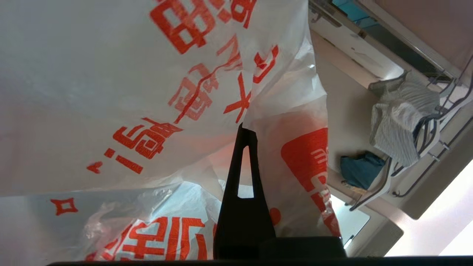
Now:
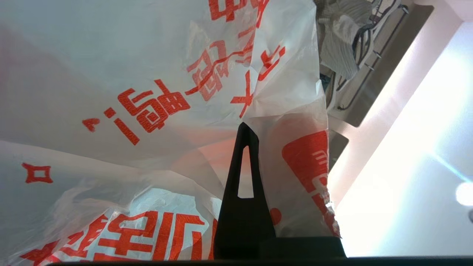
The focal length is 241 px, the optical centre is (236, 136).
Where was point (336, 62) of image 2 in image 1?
[394, 148]
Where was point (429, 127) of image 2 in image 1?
out of view
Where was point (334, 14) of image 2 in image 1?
[395, 102]
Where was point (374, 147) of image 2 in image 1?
[438, 247]
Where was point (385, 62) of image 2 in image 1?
[455, 156]
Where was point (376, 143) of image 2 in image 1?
[441, 244]
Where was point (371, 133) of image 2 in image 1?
[434, 231]
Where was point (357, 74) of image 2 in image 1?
[419, 163]
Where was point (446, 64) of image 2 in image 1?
out of view
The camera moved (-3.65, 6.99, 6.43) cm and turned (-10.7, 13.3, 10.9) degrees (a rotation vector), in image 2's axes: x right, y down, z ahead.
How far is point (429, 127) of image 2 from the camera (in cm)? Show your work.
In image 1: out of view, so can't triangulate
Depth ~ 120.9 cm
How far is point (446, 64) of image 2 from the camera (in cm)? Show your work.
In image 1: out of view, so can't triangulate
Depth ~ 115.8 cm
